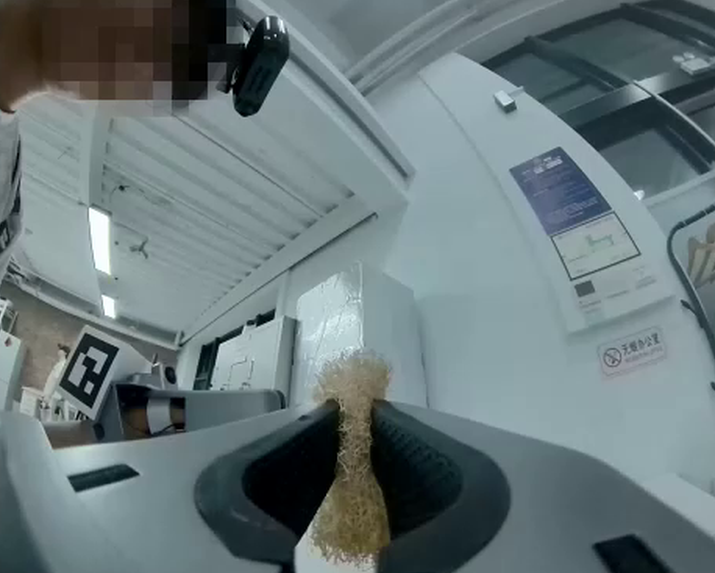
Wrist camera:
the scrubber @ (353, 472) or point (333, 116) nearer to camera

The scrubber @ (353, 472).

Nearer to camera: point (367, 339), or point (269, 353)?

Point (367, 339).

Report the depth value at point (213, 242). Answer in centimeters.

About 212.4 centimeters.

At what distance from the camera does point (277, 85) appear? Answer in centimeters.

About 86.2 centimeters.

